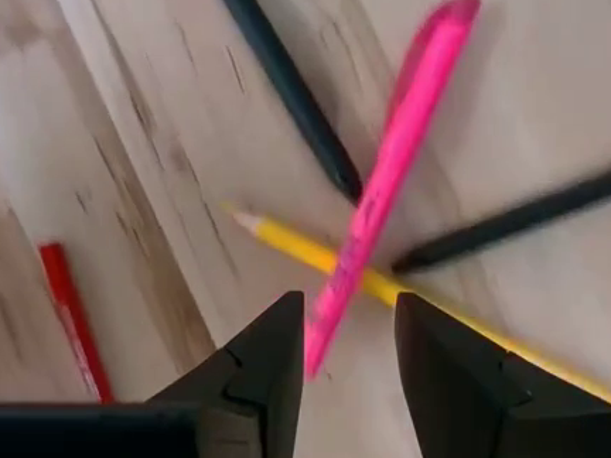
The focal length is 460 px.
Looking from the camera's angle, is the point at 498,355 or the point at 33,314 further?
the point at 33,314

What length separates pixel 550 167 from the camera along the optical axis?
0.526 feet

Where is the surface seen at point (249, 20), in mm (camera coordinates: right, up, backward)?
(-19, 70, -153)

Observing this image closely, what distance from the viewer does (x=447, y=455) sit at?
75mm

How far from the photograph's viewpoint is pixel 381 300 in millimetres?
162

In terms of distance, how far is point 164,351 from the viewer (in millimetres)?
163

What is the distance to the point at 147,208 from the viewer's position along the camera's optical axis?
6.32 inches

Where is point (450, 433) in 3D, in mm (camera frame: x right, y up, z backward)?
(24, -33, -73)

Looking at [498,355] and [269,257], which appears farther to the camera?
[269,257]

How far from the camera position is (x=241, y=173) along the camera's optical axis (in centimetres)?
16.0

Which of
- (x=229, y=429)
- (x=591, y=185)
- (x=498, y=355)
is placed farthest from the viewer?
(x=591, y=185)

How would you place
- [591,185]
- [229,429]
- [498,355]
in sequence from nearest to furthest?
[229,429] < [498,355] < [591,185]

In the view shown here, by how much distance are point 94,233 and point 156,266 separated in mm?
24

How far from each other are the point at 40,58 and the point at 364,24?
11.2 cm

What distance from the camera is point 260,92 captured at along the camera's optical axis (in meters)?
0.159

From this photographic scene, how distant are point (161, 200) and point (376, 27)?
3.76 inches

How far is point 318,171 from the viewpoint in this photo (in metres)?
0.160

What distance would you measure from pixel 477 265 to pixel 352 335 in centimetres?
5.1

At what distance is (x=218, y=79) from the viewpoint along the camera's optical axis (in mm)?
159

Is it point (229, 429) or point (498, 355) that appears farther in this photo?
point (498, 355)

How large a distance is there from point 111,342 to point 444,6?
165 mm

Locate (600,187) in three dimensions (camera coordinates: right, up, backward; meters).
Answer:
(0.102, 0.014, -0.154)

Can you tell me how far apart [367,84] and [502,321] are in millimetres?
98
